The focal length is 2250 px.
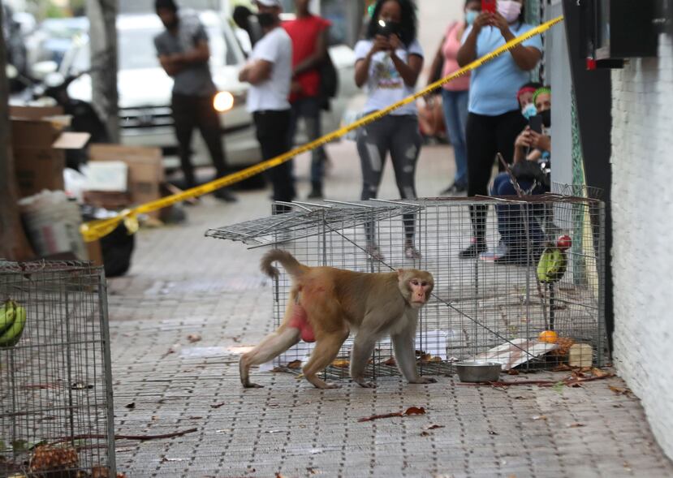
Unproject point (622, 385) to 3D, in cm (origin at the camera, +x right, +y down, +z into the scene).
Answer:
(158, 81, 1247)

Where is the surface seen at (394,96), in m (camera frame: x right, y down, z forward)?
(0.50, -1.23, 19.48)

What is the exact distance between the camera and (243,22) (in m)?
26.8

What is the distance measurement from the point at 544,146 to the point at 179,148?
1250cm

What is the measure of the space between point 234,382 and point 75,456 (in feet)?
12.6

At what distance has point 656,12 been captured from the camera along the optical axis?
35.0 ft

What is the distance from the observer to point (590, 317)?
44.5 ft

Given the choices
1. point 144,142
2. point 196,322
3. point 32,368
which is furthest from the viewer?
point 144,142

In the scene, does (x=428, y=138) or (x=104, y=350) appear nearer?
(x=104, y=350)

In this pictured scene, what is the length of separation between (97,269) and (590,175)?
4860 millimetres

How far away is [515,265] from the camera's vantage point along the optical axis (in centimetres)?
1377

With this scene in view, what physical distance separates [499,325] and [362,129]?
5.44 meters

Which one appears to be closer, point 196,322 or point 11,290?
point 11,290

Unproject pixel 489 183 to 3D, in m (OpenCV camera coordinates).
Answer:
(1.32, -0.48, 19.44)

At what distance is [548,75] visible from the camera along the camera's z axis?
19172mm

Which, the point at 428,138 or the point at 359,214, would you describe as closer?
the point at 359,214

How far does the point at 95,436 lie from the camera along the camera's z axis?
412 inches

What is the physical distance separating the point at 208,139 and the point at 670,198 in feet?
64.5

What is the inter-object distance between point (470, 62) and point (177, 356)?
4714 mm

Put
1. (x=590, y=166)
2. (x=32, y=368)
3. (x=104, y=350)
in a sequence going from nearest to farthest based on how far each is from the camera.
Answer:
(x=104, y=350) < (x=32, y=368) < (x=590, y=166)

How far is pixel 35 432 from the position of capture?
11.6 m

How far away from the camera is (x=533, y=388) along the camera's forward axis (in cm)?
1266

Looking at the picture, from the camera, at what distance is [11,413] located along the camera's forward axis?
9594 mm
